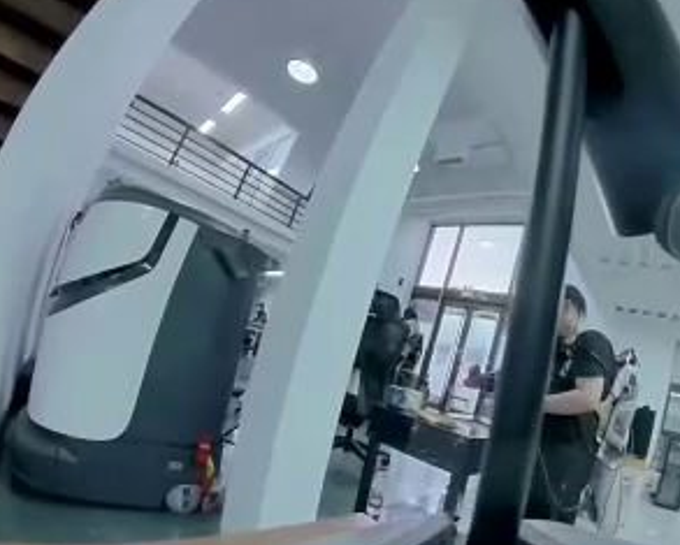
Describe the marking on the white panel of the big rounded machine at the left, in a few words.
a dark angled stripe
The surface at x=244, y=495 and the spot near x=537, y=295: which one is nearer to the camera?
spot near x=537, y=295
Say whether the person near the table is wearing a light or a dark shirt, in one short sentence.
The person is wearing a dark shirt.
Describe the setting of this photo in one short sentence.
It is an indoor workspace with white walls and an upper level behind a railing.
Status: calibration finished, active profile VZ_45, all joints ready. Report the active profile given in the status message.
VZ_45
